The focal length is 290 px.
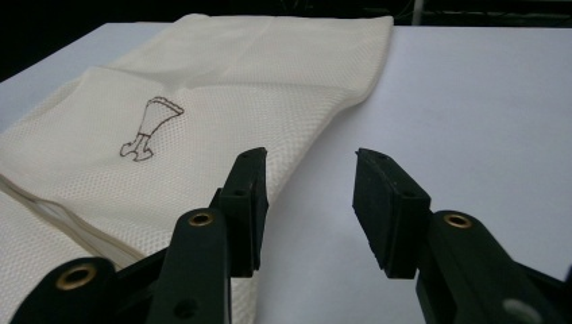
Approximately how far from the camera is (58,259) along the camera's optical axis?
0.209 meters

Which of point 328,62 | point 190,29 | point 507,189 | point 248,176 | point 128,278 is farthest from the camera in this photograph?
point 190,29

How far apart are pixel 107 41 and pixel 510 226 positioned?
600 millimetres

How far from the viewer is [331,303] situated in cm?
16.9

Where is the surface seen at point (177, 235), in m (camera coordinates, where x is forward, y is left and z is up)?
(0.066, 0.024, -0.017)

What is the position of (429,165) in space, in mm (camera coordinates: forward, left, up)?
(220, -109, -2)

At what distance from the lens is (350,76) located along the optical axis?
0.292 m

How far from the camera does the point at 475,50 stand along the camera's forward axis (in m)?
0.303

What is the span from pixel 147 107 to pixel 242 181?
26.4 centimetres

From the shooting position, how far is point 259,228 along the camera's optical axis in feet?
0.288

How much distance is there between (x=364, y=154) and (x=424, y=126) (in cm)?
16.7

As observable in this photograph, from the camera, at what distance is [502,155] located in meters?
0.214

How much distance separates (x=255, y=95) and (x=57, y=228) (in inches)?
7.56

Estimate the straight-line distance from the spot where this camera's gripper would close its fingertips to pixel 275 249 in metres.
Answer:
0.099

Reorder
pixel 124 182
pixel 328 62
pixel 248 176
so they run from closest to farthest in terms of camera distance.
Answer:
1. pixel 248 176
2. pixel 124 182
3. pixel 328 62

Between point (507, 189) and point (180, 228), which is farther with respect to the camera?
point (507, 189)

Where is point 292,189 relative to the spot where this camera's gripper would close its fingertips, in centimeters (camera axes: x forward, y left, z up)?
(11.5, 0.3, -1.3)

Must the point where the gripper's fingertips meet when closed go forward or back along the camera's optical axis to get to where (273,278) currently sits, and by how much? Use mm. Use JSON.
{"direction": "forward", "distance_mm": 72}

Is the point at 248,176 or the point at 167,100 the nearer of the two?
the point at 248,176

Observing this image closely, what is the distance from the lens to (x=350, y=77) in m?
0.289

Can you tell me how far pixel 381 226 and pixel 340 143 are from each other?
0.168m

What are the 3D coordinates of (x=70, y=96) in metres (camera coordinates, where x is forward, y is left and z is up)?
(0.368, 0.271, 0.084)

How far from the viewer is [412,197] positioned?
0.249 ft

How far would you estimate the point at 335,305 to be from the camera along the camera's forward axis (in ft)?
0.550

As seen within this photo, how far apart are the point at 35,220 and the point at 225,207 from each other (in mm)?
249

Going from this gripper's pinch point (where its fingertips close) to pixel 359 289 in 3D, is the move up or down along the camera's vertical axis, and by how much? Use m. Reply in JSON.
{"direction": "down", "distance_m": 0.066}

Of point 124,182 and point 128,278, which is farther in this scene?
point 124,182
